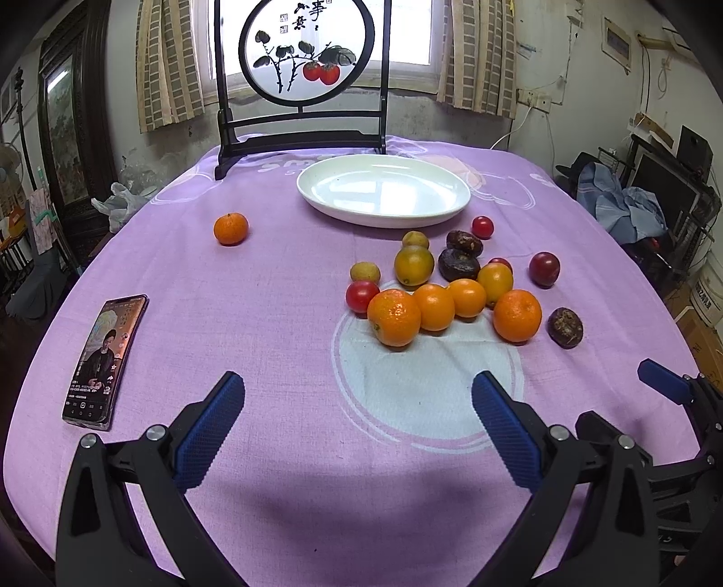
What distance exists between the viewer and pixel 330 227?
0.336 metres

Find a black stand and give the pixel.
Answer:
[307, 50]

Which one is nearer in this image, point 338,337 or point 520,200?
point 338,337

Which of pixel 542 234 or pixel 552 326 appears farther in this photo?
pixel 542 234

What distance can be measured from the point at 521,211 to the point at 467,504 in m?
0.422

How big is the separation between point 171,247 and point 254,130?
3.247ft

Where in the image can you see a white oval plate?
[384,212]

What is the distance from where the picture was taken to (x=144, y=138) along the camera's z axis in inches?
36.49

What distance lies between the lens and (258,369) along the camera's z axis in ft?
0.651

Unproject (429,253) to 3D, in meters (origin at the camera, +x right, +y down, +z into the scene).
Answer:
(0.068, -0.041, 0.254)

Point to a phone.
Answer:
(106, 361)

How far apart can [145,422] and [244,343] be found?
0.368ft

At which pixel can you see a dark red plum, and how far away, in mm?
[545,269], 256 mm

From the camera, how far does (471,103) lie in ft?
2.490

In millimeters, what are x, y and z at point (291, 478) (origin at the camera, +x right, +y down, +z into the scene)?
(-41, 113, 143)

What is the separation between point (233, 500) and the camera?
12.7 cm

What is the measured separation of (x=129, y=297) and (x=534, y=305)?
41.0cm

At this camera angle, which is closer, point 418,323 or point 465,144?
point 418,323

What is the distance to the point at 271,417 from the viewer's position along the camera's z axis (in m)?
0.172

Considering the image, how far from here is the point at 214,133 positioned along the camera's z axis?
38.93 inches

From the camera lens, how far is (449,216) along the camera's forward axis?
314 mm
